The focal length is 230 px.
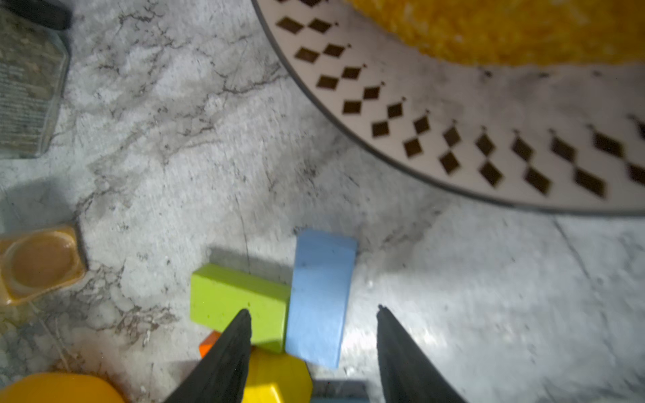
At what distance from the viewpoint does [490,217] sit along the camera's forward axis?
10.0 cm

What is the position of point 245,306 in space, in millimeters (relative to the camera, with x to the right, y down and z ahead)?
(-37, 56, 123)

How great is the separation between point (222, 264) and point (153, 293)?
65mm

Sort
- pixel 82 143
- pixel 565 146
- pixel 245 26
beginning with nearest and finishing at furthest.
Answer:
pixel 565 146, pixel 245 26, pixel 82 143

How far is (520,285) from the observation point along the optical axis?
0.326 feet

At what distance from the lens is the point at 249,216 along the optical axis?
0.134 metres

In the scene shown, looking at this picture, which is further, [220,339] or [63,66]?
[63,66]

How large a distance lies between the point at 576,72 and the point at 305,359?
0.514 ft

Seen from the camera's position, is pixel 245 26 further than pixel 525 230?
Yes

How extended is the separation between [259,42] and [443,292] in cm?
15.2

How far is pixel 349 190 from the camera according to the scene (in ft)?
0.382

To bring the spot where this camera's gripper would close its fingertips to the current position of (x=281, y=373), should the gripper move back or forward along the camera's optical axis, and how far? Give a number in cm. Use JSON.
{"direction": "forward", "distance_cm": 1.7}

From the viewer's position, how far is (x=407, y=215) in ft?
0.360

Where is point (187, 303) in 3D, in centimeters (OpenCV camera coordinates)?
(-8.6, 6.9, 15.4)

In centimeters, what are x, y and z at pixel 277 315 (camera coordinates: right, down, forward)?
(-1.9, 5.8, 11.8)

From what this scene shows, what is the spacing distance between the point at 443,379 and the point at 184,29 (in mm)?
193

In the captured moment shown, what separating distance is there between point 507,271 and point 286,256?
106mm

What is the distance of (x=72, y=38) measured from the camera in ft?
0.518

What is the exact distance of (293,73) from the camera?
7.4 cm

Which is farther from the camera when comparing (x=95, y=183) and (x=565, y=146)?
(x=95, y=183)

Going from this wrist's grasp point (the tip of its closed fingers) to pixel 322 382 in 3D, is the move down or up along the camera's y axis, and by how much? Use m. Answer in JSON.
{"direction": "down", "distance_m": 0.051}

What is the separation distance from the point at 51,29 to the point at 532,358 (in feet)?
1.074

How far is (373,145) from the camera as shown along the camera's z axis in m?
0.070

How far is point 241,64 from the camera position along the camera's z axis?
126mm

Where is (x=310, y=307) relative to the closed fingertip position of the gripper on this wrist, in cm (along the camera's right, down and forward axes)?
(-0.2, 0.1, 1.6)

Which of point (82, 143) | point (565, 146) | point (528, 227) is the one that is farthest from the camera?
point (82, 143)

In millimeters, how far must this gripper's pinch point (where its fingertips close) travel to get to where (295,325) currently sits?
25
